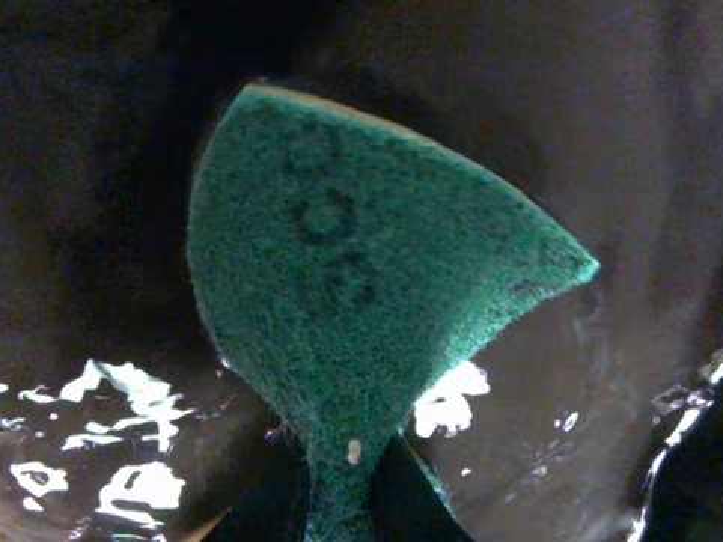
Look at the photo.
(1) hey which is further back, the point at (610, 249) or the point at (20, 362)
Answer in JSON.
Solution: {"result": "point at (610, 249)"}
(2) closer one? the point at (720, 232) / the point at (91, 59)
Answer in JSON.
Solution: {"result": "point at (91, 59)"}
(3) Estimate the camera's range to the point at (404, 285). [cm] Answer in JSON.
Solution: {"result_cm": 7.6}
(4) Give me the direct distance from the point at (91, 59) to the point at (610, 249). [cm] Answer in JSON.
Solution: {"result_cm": 9.9}
